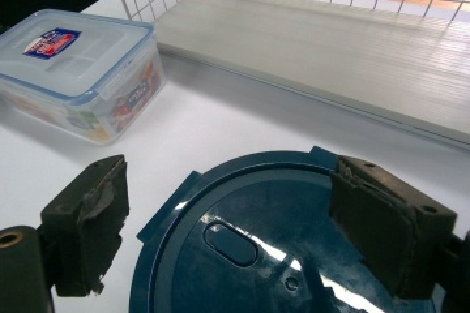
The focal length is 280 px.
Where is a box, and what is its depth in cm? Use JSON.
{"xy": [71, 65], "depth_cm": 25.9}
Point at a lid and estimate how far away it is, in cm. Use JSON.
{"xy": [58, 55], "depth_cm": 27.3}
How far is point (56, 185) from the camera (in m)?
0.271
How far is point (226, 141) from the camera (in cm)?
26.6
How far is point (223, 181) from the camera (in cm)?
16.1
